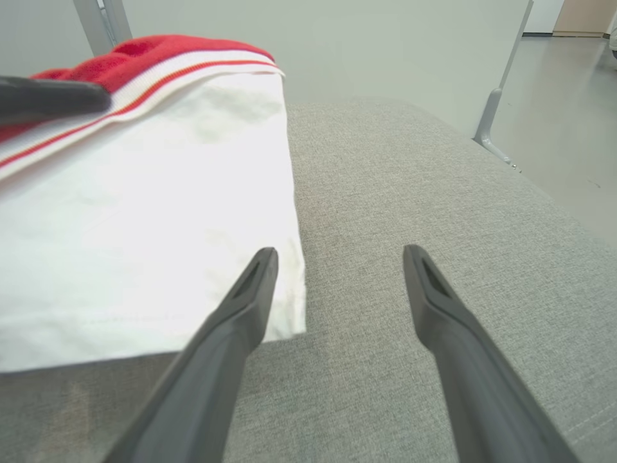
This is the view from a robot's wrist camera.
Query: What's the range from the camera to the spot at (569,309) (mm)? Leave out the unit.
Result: 203
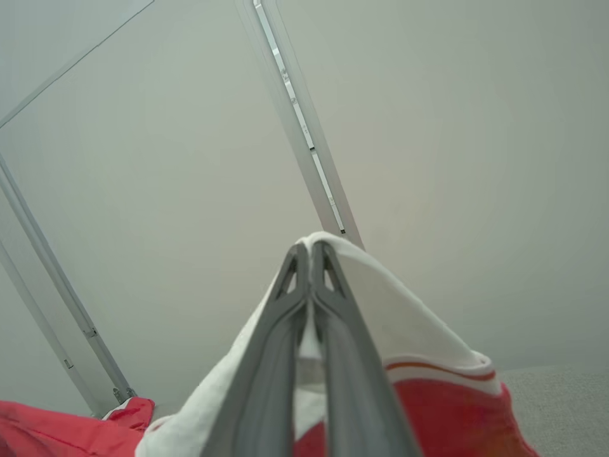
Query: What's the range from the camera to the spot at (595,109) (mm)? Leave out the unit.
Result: 551
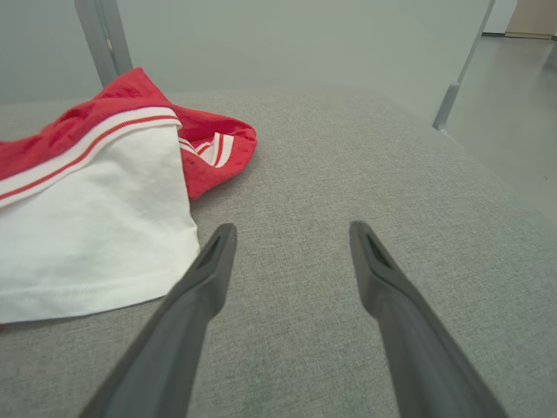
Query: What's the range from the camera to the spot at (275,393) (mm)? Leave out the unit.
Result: 144
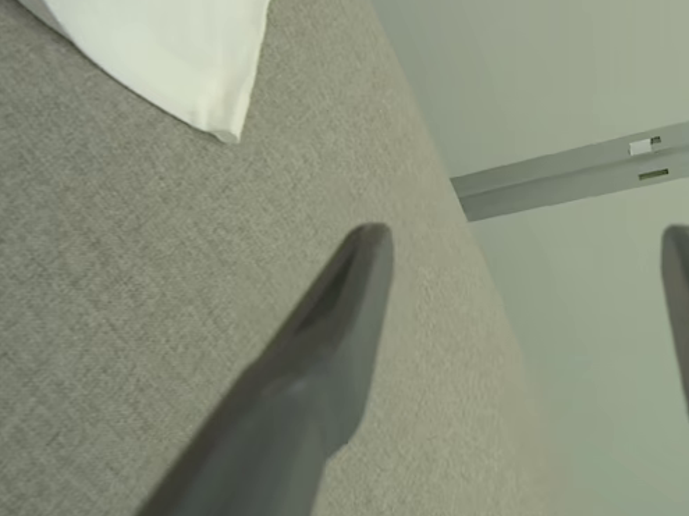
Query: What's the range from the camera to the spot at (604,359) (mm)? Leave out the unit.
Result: 918
